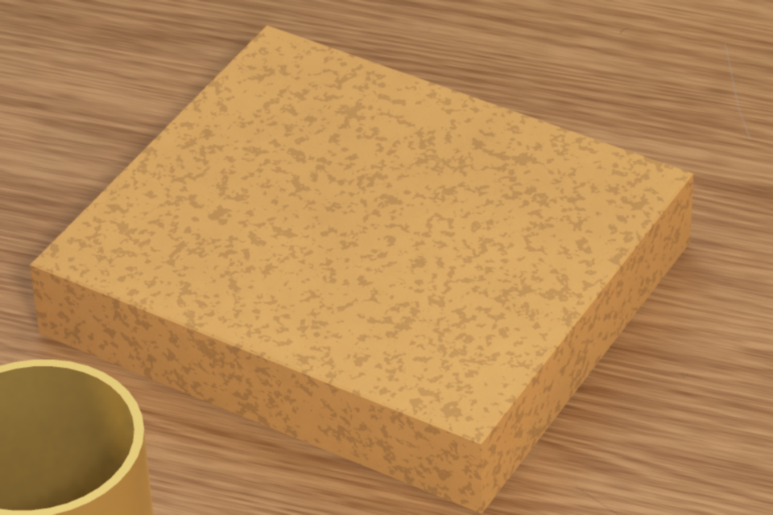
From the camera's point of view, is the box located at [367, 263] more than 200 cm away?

no

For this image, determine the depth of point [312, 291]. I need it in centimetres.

108.6 cm

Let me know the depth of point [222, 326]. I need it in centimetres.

107.4 cm

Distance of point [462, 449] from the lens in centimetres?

103.6 cm

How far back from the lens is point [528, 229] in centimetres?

110.7 cm

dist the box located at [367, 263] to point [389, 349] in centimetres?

4.5 cm

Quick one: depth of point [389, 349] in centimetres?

106.3 cm

